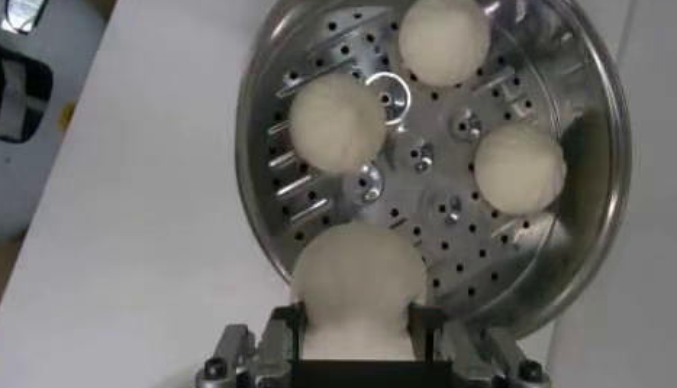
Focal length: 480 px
- point <357, 2> depth (from camera): 40.4 centimeters.
- distance from camera to point <9, 161>: 92.2 centimeters.
- nearest to cam (point <147, 177>|point <467, 209>): Point <467, 209>.
- camera-to-point <142, 110> distance: 50.2 centimeters.
- straight-line distance point <142, 110> to point <147, 177>: 7.1 centimeters.
- d(point <357, 2>, point <576, 361>): 48.8 centimeters.
- estimated 3D distance, point <467, 209> to point <9, 161>: 92.0 centimeters.
- point <671, 288> depth estimate: 61.1 centimeters.
